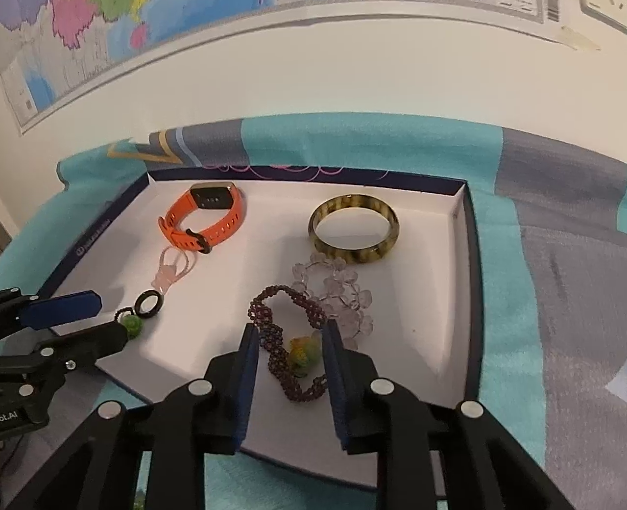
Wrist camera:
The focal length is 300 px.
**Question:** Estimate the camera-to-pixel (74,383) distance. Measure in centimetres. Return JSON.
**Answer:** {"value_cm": 14.5}

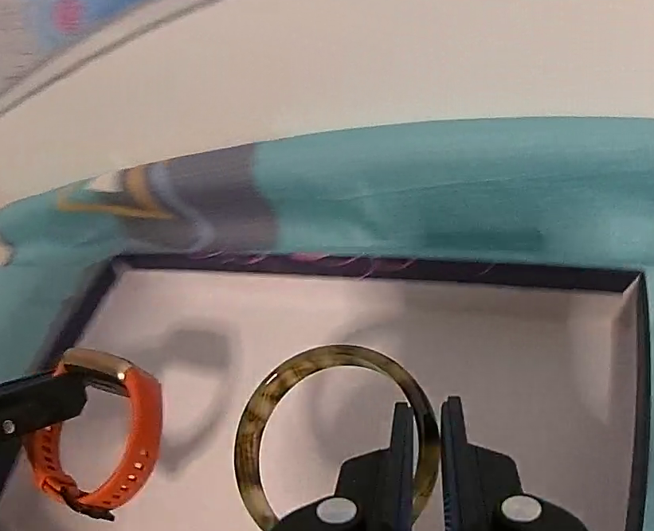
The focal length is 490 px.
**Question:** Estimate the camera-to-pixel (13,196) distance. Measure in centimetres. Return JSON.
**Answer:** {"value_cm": 48.5}

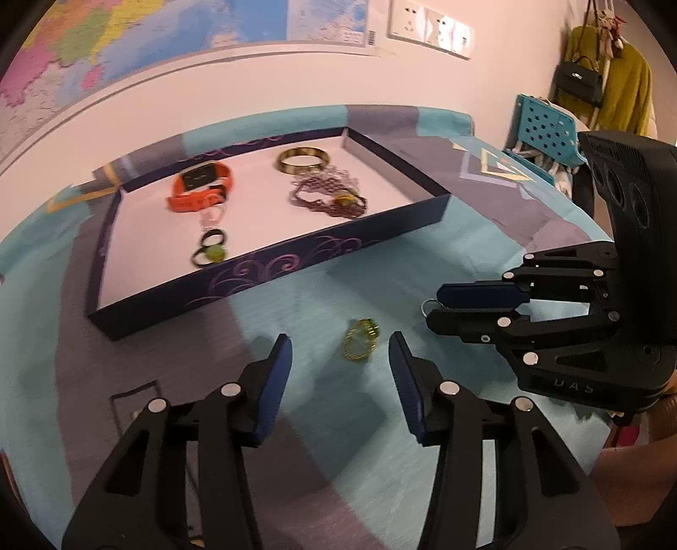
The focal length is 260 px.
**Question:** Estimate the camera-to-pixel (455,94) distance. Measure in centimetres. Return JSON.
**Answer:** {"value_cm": 45.9}

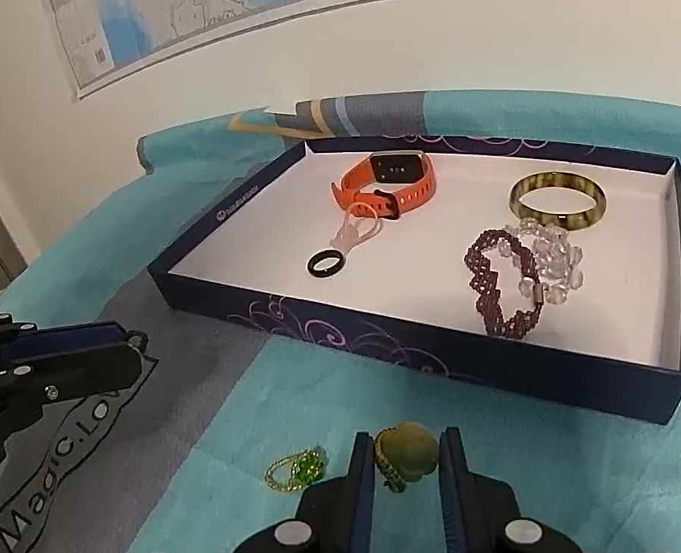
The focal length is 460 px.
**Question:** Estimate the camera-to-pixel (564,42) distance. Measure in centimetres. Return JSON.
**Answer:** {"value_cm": 30.5}

